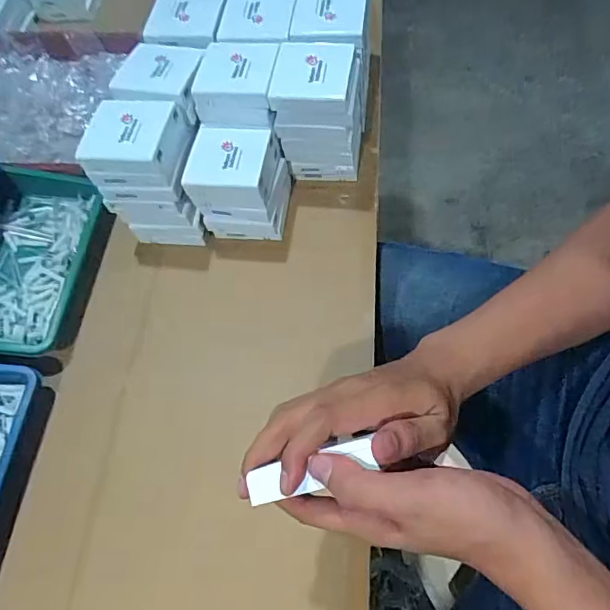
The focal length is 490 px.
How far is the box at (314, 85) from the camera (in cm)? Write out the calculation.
Opposite edges: (269, 86), (357, 85)
True span ≈ 9.8 cm
Span in the image = √((357 − 269)² + (86 − 85)²) = 88 px
Depth = focal length × true span / span in the image = 490 × 9.8 / 88 = 54.6 cm
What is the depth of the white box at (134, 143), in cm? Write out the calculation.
Opposite edges: (79, 144), (192, 143)
True span ≈ 12.0 cm
Span in the image = √((192 − 79)² + (144 − 143)²) = 113 px
Depth = focal length × true span / span in the image = 490 × 12.0 / 113 = 52.0 cm
